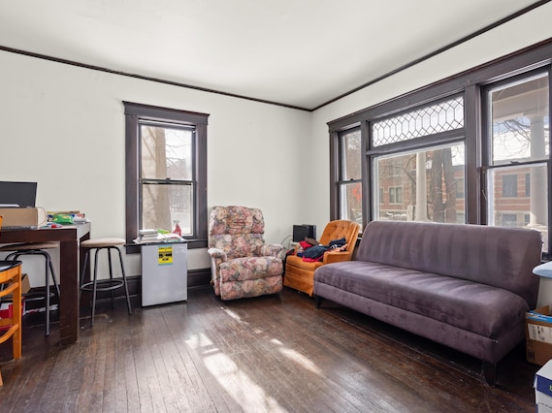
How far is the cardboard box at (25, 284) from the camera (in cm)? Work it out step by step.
Edge pixels: (25, 273), (25, 294)
Real size ≈ 21.0 cm
Apparent size = 294 - 273 = 21 px
Focal length ≈ 310 px
Distance from the camera = focal length × real size / apparent size = 310 × 21.0 / 21 = 310.0 cm
